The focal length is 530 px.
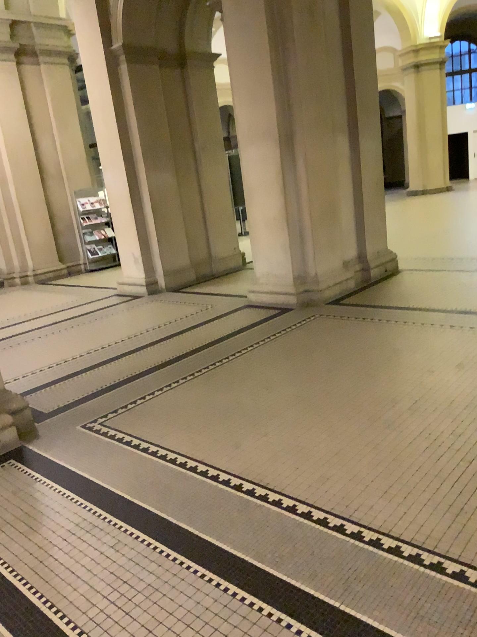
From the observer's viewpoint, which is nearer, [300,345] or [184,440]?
[184,440]

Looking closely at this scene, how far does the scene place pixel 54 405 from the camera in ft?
12.4

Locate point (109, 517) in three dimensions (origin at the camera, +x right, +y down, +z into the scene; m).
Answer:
(-0.58, 0.93, 2.38)

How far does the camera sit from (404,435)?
8.95 ft

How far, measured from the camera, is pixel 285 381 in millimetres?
3676

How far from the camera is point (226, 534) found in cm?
216

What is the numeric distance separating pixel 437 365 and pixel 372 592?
2.09 metres

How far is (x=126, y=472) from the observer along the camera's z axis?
8.97 ft

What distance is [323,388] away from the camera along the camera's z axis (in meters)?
3.46

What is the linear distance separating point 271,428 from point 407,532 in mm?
1113

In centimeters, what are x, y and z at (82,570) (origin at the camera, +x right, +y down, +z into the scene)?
(-61, 101, 207)

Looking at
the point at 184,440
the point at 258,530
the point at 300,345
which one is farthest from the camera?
the point at 300,345

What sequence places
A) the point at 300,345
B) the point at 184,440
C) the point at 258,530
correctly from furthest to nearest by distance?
the point at 300,345, the point at 184,440, the point at 258,530

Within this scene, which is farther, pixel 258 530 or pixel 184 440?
pixel 184 440

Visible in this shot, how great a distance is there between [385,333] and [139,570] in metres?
2.95

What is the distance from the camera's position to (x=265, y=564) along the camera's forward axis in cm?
197

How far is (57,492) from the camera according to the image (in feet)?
8.65

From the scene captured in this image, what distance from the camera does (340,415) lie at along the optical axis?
3.05 meters

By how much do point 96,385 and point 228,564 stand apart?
2.34 meters

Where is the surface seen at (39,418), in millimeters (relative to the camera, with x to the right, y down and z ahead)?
(-1346, 724, 3592)

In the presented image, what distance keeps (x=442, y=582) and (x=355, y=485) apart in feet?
2.06

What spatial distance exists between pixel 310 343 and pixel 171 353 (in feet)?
3.93
